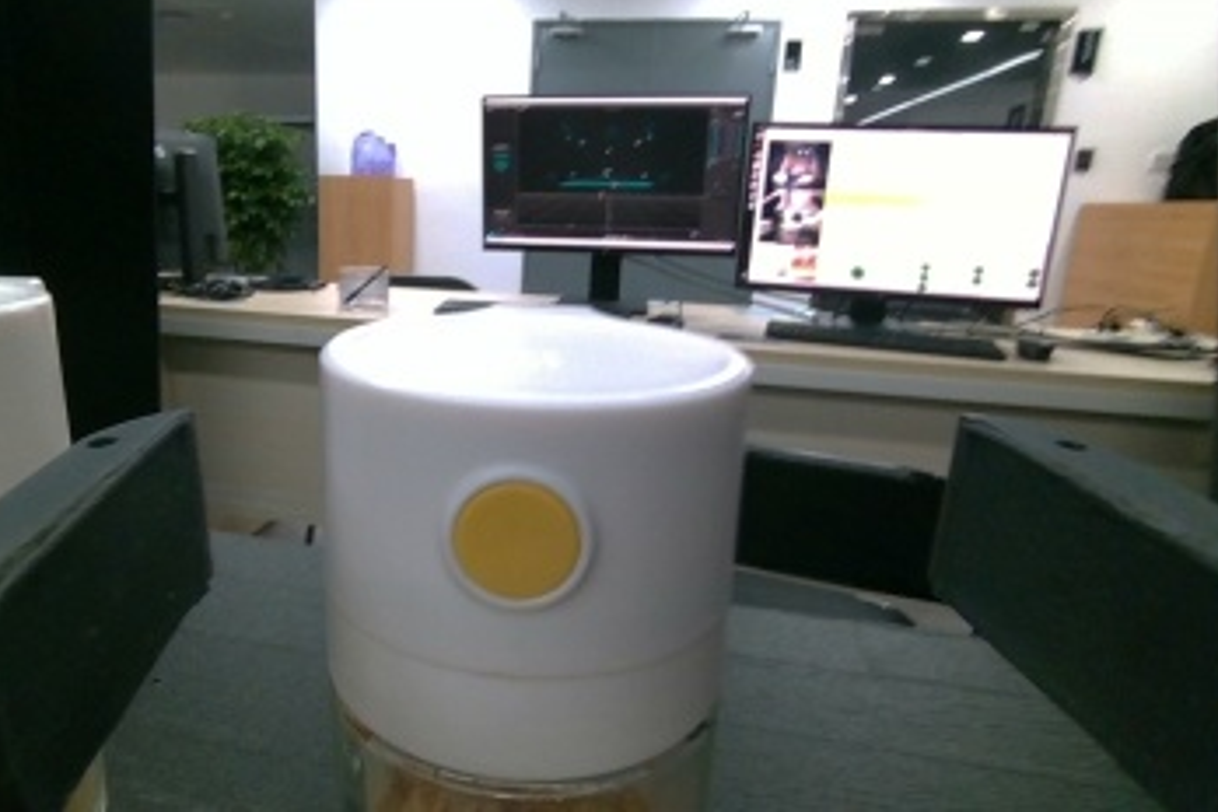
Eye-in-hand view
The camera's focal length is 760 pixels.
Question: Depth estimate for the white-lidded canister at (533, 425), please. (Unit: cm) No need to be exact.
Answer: Approximately 8 cm.

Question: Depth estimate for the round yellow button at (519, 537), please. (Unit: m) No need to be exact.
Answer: Looks like 0.08 m.

